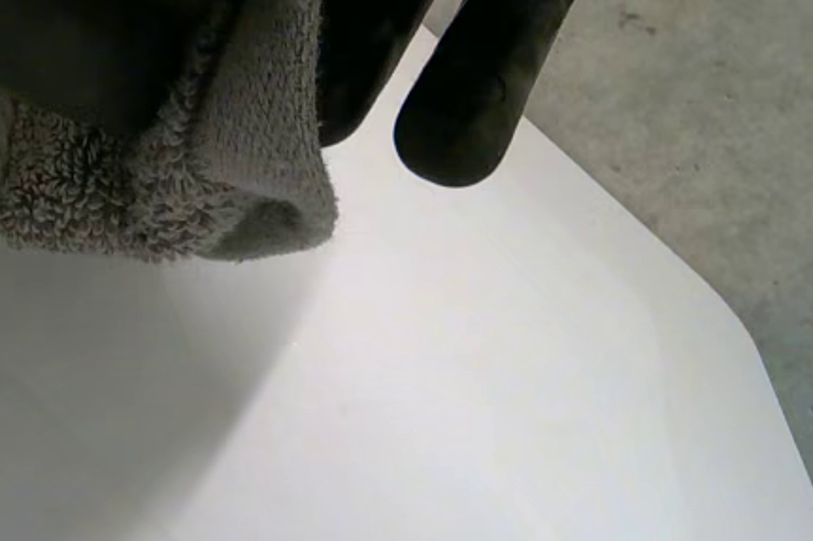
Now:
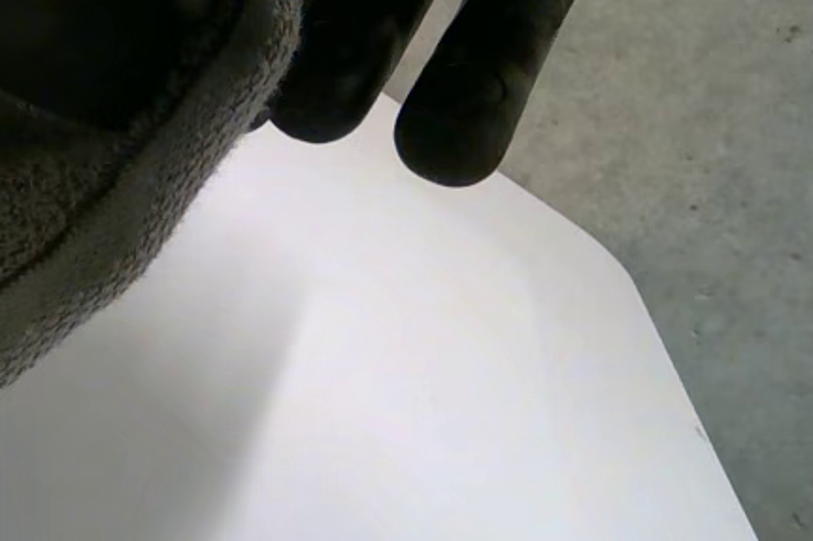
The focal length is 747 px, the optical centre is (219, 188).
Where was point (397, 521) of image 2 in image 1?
[520, 533]
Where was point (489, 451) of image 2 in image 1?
[608, 485]
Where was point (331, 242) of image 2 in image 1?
[466, 249]
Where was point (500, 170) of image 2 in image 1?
[628, 207]
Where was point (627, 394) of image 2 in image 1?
[745, 459]
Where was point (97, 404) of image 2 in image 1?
[257, 364]
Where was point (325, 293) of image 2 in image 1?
[461, 298]
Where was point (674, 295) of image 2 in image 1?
[797, 367]
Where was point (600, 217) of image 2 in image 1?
[728, 273]
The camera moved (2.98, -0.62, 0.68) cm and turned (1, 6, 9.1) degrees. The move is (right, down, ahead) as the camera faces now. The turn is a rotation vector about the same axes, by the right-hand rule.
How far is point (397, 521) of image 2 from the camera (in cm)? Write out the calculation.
Match in image 1: (520, 533)
Lens distortion: small
Corrected for the turn = (520, 533) rotated by (-1, -6, -9.1) degrees = (484, 491)
Shift in x = 484 - 397 = 87 px
Pixels from centre = 484 - 219 = 265 px
Depth = (focal length × move right - pixels from centre × move ahead) / shift = (747 × 2.98 - 265 × 0.68) / 87 = (2226.06 - 180.2) / 87 = 2045.86 / 87 = 23.5 cm
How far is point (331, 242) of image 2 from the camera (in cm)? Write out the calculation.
Match in image 1: (466, 249)
Lens distortion: small
Corrected for the turn = (466, 249) rotated by (-1, -6, -9.1) degrees = (390, 227)
Shift in x = 390 - 331 = 59 px
Pixels from centre = 390 - 219 = 171 px
Depth = (focal length × move right - pixels from centre × move ahead) / shift = (747 × 2.98 - 171 × 0.68) / 59 = (2226.06 - 116.28) / 59 = 2109.78 / 59 = 35.8 cm
